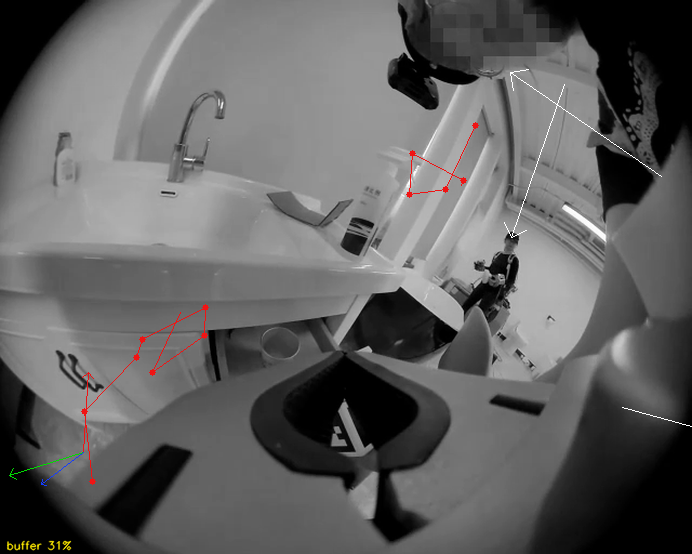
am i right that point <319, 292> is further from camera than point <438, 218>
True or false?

false

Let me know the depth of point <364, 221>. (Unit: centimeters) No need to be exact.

31

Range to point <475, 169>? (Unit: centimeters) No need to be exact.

158

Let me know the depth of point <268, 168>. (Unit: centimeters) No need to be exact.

60

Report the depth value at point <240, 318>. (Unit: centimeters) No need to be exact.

22

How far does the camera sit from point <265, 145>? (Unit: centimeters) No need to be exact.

53

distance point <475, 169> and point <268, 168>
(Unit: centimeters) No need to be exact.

251

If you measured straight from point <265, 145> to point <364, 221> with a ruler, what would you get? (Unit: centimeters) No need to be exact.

61

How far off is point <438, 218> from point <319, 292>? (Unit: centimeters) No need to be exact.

209

